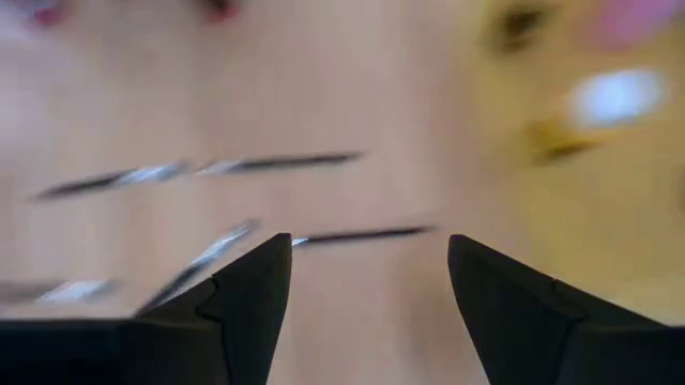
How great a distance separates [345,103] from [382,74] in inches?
1.64

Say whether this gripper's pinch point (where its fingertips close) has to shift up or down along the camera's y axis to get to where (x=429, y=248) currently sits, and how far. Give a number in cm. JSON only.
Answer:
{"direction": "down", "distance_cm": 2.7}

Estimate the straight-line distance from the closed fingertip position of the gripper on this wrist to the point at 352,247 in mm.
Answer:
173

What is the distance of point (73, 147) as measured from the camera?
328 mm

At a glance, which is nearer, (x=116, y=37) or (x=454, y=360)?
(x=454, y=360)

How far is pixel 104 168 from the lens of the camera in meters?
0.32

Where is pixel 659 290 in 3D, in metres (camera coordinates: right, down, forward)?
(0.228, 0.072, 0.247)

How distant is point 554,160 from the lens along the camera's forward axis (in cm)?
27.2

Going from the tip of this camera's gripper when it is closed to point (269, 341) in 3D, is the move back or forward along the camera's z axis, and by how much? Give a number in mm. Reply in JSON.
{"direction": "back", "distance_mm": 26}

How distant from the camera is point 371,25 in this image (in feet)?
1.03

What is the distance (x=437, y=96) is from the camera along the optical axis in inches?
11.57

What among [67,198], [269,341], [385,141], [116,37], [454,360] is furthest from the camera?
[116,37]

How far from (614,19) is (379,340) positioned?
299mm

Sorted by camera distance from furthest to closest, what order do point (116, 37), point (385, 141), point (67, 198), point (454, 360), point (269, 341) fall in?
1. point (116, 37)
2. point (67, 198)
3. point (385, 141)
4. point (454, 360)
5. point (269, 341)

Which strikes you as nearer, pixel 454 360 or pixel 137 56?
pixel 454 360

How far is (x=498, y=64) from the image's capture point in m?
0.29

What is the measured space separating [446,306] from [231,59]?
286 mm

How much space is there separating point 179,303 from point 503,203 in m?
0.26

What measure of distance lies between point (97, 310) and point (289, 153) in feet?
0.70

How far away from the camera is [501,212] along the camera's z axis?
270 millimetres

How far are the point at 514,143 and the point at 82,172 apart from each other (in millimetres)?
384

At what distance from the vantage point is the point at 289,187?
295 millimetres

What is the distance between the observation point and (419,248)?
27.3cm

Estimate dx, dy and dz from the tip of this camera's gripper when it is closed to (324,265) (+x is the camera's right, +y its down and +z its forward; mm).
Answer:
(-23, 42, 170)

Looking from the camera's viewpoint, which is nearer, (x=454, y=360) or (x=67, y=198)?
(x=454, y=360)

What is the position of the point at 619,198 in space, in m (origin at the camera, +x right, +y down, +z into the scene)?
(0.211, 0.006, 0.261)

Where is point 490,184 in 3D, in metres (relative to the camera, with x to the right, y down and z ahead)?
(0.119, -0.004, 0.275)
